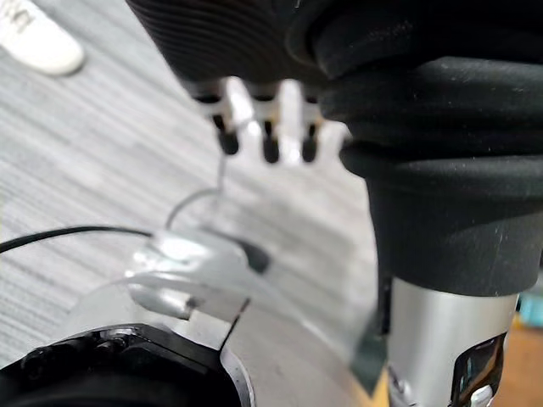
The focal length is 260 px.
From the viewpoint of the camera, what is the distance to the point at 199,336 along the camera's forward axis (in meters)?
0.140

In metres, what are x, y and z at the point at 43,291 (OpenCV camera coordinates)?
(-0.419, 0.142, 0.457)

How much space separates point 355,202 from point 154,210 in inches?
18.46

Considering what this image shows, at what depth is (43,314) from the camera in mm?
453

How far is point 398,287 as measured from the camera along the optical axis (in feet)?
0.247

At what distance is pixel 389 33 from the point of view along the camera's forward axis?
52 mm

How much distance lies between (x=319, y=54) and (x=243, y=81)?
0.042 meters

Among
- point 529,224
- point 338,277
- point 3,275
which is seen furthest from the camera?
point 338,277

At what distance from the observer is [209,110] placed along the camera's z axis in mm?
164

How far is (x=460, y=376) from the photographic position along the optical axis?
73mm

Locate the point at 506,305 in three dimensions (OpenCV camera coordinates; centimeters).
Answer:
(5.4, 2.2, 6.1)

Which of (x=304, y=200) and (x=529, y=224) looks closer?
(x=529, y=224)

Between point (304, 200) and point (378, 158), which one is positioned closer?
point (378, 158)

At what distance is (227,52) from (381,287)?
3.63 inches

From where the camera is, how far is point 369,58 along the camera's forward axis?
5.8 centimetres

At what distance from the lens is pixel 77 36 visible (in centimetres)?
52.5

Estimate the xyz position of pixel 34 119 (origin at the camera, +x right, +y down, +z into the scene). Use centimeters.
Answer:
(-46.4, -17.5, 48.6)

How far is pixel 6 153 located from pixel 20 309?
0.281 m

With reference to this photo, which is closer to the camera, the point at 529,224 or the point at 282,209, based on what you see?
the point at 529,224

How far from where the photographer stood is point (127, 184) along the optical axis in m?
0.522

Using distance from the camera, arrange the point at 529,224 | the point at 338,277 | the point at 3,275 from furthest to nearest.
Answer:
the point at 338,277, the point at 3,275, the point at 529,224

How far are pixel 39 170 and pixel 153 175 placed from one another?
194 millimetres

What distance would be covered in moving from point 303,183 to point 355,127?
22.04 inches
